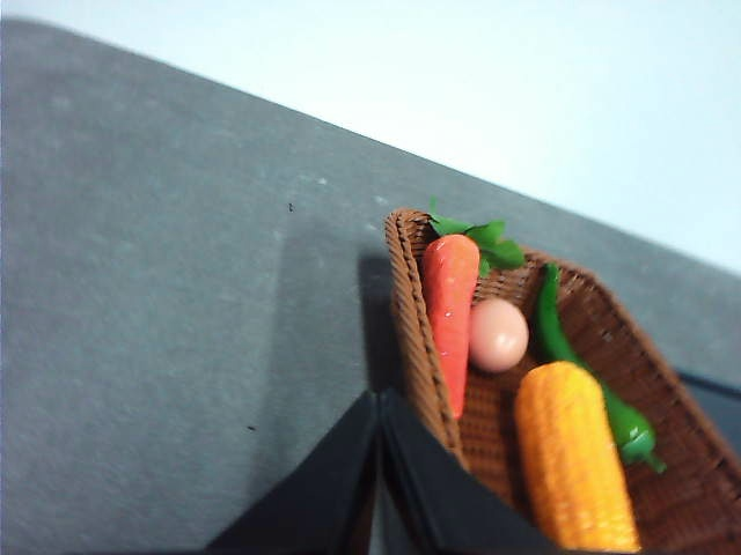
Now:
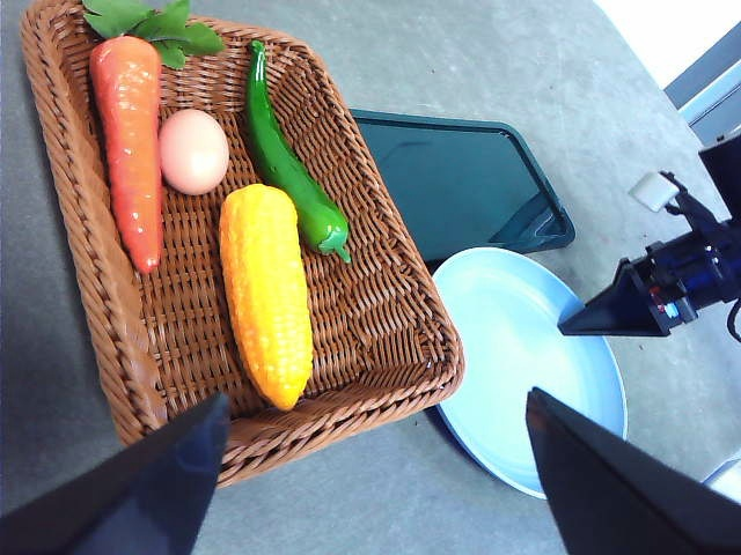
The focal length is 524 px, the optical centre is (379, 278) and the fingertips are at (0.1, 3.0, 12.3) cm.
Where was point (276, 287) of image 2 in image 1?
[596, 460]
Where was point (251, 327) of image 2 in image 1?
[566, 499]
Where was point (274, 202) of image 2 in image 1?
[584, 380]
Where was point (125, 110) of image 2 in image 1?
[451, 285]
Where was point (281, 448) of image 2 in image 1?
out of view
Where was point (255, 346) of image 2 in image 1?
[571, 522]
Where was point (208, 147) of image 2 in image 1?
[512, 330]
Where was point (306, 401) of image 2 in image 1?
out of view
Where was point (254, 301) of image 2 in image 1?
[570, 469]
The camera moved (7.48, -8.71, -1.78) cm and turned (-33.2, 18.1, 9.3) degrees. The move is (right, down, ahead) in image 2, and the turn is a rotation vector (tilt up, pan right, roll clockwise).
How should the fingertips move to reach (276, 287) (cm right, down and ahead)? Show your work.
Same point in image 1: (596, 460)
Lens distortion: small
Without the rotation = (596, 460) rotated by (33.2, -18.1, -9.3) degrees = (414, 122)
Parallax in y = 122 − 287 = -165 px
Pixels from centre = 122 − 278 = -156 px
Depth = (focal length × move down − pixels from centre × move ahead) ÷ parallax = (524 × (-8.71) − (-156) × (-1.78)) ÷ (-165) = (-4564.04 − 277.68) ÷ (-165) = -4841.72 ÷ (-165) = 29.3 cm
Right of the camera = (x − centre x) × depth ÷ focal length = (276 − 379) × 29.3 ÷ 524 = -5.8 cm
Down from the camera = (y − centre y) × depth ÷ focal length = (287 − 278) × 29.3 ÷ 524 = 0.5 cm
From the fingertips = (right, down, depth) − fingertips = (-5.8, 0.5, 29.3) − (0.1, 3.0, 12.3) = (-5.9, -2.5, 17.0) cm
Between the fingers? no
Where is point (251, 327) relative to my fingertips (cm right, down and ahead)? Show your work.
Same point in image 1: (566, 499)
Lens distortion: small
Without the rotation = (566, 499) rotated by (33.2, -18.1, -9.3) degrees = (390, 161)
Parallax in y = 161 − 327 = -166 px
Pixels from centre = 161 − 278 = -117 px
Depth = (focal length × move down − pixels from centre × move ahead) ÷ parallax = (524 × (-8.71) − (-117) × (-1.78)) ÷ (-166) = (-4564.04 − 208.26) ÷ (-166) = -4772.3 ÷ (-166) = 28.7 cm
Right of the camera = (x − centre x) × depth ÷ focal length = (251 − 379) × 28.7 ÷ 524 = -7.0 cm
Down from the camera = (y − centre y) × depth ÷ focal length = (327 − 278) × 28.7 ÷ 524 = 2.7 cm
From the fingertips = (right, down, depth) − fingertips = (-7.0, 2.7, 28.7) − (0.1, 3.0, 12.3) = (-7.1, -0.3, 16.4) cm
Between the fingers? no
